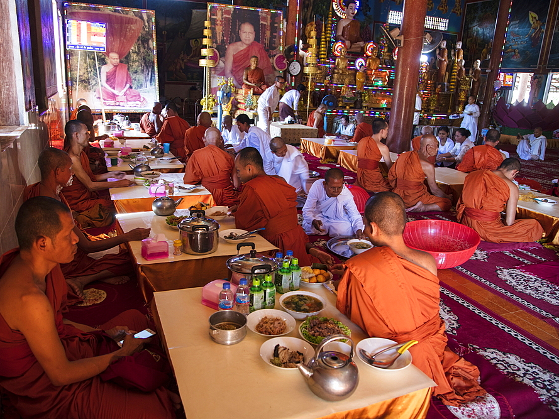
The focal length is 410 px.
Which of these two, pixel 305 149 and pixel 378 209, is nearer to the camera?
pixel 378 209

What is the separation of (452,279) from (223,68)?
42.4ft

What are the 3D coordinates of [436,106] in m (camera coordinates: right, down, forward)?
(7.92, -5.22, 21.13)

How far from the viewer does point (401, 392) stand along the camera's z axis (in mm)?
1816

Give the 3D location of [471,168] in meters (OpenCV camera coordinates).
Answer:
(3.78, -0.81, 8.24)

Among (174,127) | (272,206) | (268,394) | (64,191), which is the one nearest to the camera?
(268,394)

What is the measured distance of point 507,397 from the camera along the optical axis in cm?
290

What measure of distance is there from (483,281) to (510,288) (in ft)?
0.92

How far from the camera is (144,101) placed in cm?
1528

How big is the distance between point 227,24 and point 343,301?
14869 mm

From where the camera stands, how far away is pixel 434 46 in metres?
20.3

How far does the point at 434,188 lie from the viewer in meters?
7.44

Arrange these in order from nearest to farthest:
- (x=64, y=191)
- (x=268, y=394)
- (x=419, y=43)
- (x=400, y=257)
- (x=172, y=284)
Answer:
1. (x=268, y=394)
2. (x=400, y=257)
3. (x=172, y=284)
4. (x=64, y=191)
5. (x=419, y=43)

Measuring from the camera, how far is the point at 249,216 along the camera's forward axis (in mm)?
3822

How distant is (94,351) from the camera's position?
2.26 metres

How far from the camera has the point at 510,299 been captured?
4.39m

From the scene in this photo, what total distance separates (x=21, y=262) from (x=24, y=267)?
40 millimetres

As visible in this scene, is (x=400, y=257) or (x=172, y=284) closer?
(x=400, y=257)

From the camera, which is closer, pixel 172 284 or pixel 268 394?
pixel 268 394

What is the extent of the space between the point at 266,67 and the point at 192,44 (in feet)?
15.7

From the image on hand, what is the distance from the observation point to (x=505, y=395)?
2.92 meters

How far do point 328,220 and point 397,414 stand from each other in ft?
12.6

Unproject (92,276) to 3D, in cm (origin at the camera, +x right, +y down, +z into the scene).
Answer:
(-186, 66, 403)
